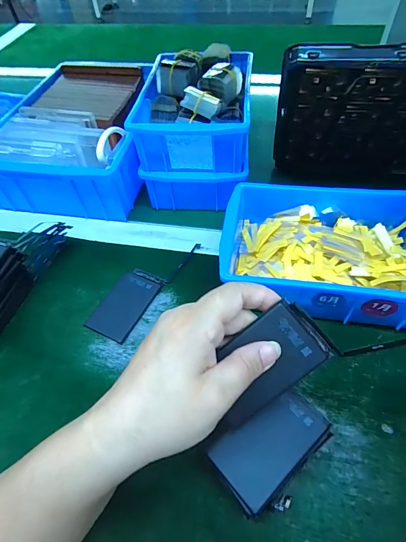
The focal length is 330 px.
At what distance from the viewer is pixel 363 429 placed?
268mm

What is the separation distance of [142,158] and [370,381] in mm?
330

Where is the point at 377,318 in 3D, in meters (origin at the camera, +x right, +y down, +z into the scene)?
(0.159, 0.043, 0.301)

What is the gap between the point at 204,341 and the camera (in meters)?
0.175

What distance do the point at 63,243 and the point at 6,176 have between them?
0.107 meters

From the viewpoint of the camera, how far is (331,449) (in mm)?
261

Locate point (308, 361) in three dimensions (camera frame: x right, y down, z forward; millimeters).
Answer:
(66, 56, 207)

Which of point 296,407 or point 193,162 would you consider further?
point 193,162

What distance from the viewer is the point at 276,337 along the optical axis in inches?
8.03

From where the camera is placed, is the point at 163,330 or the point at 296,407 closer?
the point at 163,330

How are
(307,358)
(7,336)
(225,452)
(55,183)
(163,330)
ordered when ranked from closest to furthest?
(163,330)
(307,358)
(225,452)
(7,336)
(55,183)

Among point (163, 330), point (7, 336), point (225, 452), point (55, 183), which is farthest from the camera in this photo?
point (55, 183)

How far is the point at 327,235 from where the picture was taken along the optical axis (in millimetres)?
354

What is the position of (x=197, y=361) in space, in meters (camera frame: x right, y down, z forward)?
(-0.003, 0.047, 0.171)

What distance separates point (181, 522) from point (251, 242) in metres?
0.255

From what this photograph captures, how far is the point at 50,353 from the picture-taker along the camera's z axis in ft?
1.055

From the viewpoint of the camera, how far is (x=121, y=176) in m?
0.400

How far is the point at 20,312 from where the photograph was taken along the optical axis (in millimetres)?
356

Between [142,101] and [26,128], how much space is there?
0.177 metres

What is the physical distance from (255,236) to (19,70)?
32.13 inches

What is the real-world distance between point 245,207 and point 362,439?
0.255 metres

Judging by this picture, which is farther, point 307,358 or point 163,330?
point 307,358

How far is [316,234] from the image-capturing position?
36.1cm
